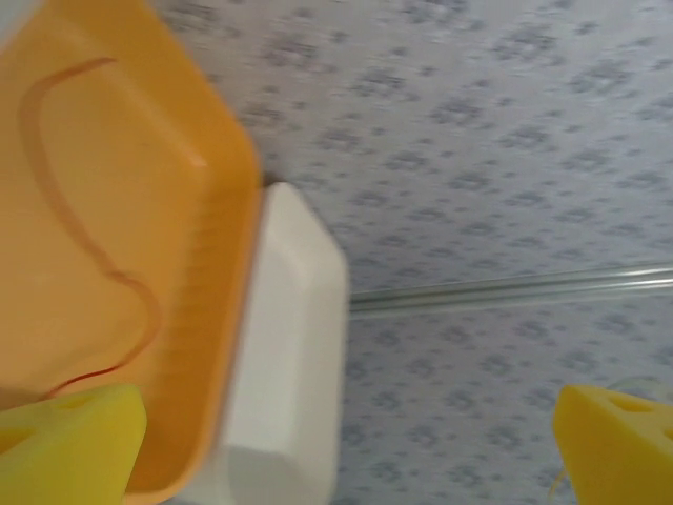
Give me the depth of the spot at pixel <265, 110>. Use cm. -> I'd say 42.9 centimetres.
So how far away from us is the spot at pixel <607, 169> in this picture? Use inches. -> 18.8 inches or so.
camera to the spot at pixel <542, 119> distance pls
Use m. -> Somewhere near 0.417 metres.
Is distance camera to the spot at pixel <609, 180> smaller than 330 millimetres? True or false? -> false
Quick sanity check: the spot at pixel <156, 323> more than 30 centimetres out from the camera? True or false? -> true
